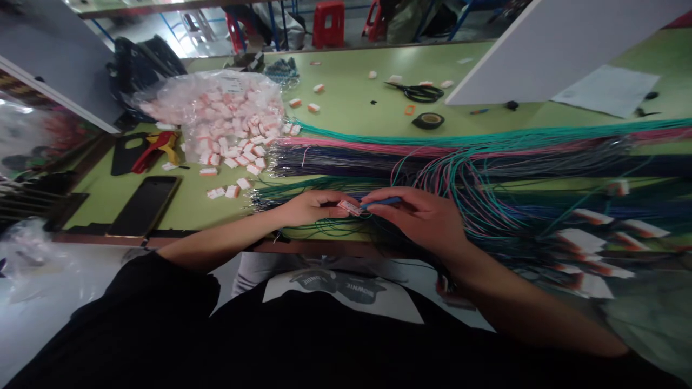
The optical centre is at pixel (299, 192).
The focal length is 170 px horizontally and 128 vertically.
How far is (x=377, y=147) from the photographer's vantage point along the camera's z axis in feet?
1.226

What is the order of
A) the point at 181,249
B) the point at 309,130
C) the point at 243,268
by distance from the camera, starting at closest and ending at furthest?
the point at 181,249 < the point at 309,130 < the point at 243,268

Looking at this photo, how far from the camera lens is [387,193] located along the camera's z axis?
0.584ft

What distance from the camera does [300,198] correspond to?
0.779ft

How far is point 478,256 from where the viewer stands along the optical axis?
17.0cm

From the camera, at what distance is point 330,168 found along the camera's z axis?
357 millimetres

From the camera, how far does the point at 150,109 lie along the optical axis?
39.6 centimetres

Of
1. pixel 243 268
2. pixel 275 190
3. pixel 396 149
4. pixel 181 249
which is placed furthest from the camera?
pixel 243 268

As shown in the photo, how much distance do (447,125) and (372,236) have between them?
1.316 ft

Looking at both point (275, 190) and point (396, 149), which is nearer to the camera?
point (275, 190)

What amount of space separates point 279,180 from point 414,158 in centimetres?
26.9

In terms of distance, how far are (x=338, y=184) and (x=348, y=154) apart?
0.099m

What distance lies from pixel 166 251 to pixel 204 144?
11.63 inches

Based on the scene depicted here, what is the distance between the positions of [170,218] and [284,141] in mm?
313

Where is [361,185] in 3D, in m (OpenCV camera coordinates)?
(0.119, -0.019, 0.326)

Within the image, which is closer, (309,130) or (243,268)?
(309,130)

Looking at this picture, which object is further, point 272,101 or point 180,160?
point 272,101

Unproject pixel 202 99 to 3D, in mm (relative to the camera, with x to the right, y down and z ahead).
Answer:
(-229, -295, 407)

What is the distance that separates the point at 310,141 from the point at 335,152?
0.226 ft

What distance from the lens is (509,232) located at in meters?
0.264

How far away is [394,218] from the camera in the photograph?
0.598 ft

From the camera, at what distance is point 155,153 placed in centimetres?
41.0

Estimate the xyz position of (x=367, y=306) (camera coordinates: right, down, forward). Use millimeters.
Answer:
(69, 152, 173)
